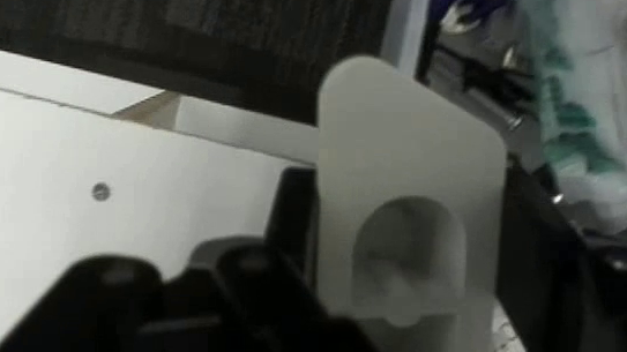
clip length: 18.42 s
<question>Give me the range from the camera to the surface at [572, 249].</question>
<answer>0.137 metres</answer>
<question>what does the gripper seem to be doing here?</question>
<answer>Probably holding or handling a pale part</answer>
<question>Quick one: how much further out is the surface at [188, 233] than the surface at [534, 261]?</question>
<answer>0.221 metres</answer>
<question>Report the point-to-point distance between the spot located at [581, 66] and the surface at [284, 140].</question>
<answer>0.441 metres</answer>
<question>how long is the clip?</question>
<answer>The clip is 18.42 s long.</answer>
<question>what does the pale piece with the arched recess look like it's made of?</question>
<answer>Probably smooth plastic</answer>
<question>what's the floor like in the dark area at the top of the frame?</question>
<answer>It looks like dark, streaky carpet or a similar textured floor.</answer>
